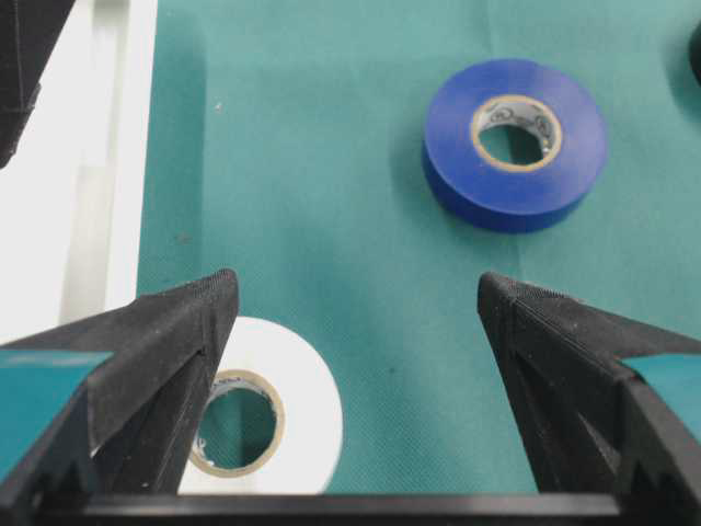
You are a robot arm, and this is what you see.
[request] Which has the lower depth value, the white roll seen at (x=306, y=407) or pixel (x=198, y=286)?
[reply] In the comparison between the white roll seen at (x=306, y=407) and pixel (x=198, y=286), the closer to the camera is pixel (x=198, y=286).
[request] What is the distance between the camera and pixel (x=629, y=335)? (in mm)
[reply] From the lens, pixel (x=629, y=335) is about 112 mm away.
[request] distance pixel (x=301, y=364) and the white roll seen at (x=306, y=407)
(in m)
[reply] Pixel (x=301, y=364) and the white roll seen at (x=306, y=407) sit about 0.015 m from each other.
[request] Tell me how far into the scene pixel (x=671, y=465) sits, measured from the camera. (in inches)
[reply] The depth of pixel (x=671, y=465) is 3.3 in.
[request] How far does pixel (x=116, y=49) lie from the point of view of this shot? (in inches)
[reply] In camera coordinates, pixel (x=116, y=49) has a depth of 12.6 in.
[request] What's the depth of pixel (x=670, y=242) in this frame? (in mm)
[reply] The range from the camera to pixel (x=670, y=242) is 284 mm.
